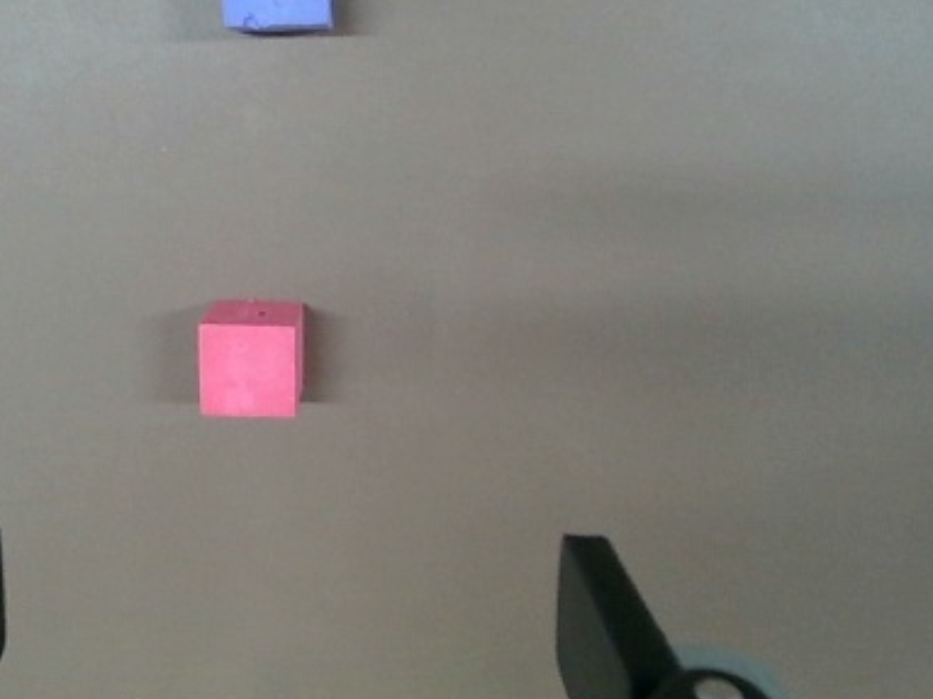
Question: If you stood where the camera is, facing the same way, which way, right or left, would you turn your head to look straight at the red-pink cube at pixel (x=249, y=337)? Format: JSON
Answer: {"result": "left"}

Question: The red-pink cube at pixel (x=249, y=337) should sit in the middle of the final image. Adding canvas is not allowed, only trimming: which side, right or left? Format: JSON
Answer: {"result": "right"}

